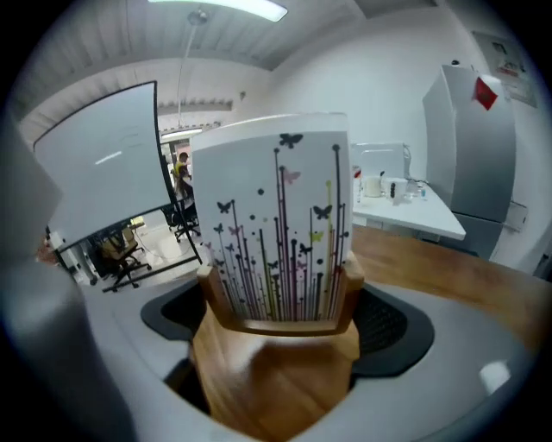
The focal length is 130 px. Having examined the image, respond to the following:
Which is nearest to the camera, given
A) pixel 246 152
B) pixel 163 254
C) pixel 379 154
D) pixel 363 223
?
pixel 246 152

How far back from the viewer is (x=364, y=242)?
28.7cm

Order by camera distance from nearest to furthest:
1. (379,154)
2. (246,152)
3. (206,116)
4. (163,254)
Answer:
(246,152)
(379,154)
(163,254)
(206,116)

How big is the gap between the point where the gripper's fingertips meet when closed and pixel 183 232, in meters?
2.84

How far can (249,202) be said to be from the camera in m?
0.07

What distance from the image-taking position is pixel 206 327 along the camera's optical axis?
0.545ft

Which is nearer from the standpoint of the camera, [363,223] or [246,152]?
[246,152]

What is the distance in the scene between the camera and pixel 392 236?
27.9 cm

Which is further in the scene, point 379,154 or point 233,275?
point 379,154

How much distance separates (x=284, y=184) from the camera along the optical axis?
0.203ft

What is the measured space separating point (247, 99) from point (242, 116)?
1.378ft

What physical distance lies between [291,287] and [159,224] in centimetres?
426.2

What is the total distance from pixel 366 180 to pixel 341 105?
49.54 inches

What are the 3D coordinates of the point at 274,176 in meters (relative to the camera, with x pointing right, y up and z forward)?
(-0.001, 0.021, 0.062)

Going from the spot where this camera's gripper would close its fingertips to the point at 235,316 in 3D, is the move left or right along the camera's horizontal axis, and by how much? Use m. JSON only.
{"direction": "left", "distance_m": 0.027}

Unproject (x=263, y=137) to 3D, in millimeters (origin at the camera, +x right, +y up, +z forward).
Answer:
(-7, 41, 58)

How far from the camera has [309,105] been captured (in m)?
1.35

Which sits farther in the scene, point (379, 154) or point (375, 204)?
point (379, 154)

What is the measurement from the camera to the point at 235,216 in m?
0.07

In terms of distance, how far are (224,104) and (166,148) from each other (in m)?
1.92

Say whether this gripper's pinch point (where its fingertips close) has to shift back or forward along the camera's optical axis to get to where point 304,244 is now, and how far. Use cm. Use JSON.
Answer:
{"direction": "back", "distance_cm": 3.9}

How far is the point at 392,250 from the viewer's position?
23.5 cm

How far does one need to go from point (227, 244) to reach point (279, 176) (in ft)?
0.16

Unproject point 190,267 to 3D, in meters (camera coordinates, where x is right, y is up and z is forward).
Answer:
(-1.214, -0.656, 1.564)

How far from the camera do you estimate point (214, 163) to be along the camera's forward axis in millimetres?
65

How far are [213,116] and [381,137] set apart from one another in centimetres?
388.5

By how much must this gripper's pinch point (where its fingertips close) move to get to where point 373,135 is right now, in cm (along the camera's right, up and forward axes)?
(96.9, 90.0, 87.8)
